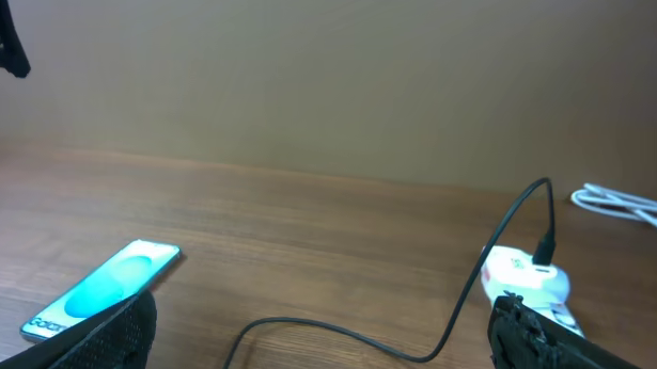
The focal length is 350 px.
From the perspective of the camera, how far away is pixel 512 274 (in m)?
0.323

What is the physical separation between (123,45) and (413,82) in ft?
1.707

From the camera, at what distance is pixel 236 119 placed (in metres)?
0.643

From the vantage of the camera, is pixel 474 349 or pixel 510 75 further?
pixel 510 75

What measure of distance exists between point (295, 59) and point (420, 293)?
1.370ft

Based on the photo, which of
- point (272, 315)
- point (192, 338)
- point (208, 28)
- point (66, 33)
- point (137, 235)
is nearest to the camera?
point (192, 338)

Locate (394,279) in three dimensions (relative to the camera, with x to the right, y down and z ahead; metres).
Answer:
(0.075, 0.108, 0.393)

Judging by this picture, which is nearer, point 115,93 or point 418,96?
point 418,96

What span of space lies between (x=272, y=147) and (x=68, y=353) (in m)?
0.604

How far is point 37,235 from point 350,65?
50.4 cm

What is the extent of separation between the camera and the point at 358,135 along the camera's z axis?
0.619 m

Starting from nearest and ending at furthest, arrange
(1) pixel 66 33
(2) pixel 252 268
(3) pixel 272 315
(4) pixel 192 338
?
(4) pixel 192 338 → (3) pixel 272 315 → (2) pixel 252 268 → (1) pixel 66 33

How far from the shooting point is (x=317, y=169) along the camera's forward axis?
659mm

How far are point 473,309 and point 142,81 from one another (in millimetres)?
658

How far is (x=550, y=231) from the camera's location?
32.5 cm

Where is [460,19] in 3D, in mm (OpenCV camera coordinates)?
(198, -247, 518)

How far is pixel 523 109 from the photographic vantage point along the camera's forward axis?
0.557 m

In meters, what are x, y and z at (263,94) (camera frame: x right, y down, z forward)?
(-0.116, -0.161, 0.615)

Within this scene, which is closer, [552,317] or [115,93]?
[552,317]

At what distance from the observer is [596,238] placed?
49.5cm

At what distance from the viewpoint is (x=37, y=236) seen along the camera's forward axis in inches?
17.02

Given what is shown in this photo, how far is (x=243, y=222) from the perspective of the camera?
48.9 cm

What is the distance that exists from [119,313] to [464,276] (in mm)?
395
